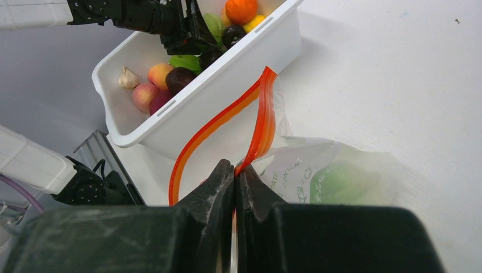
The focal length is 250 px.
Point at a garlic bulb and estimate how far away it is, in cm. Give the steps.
Position in the image: (128, 79)
Edges: (121, 75), (135, 86)
Apparent size = sqrt((135 - 121)**2 + (86 - 75)**2) = 18 px
Actual size ~ 4.0 cm
Depth = focal length * actual size / apparent size = 250 * 4.0 / 18 = 55.6 cm
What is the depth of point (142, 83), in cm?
59.7
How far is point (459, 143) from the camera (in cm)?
33.7
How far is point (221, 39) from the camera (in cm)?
56.2
